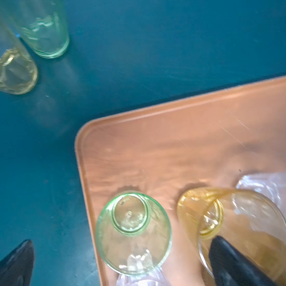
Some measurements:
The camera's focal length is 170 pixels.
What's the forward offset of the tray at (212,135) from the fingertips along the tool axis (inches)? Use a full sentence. Projected onto the approach axis, the distance from the fingertips to the tray at (212,135) comes to 6.7 inches.
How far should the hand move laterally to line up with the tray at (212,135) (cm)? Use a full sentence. To be in line with the tray at (212,135), the fingertips should slide 13.7 centimetres right.
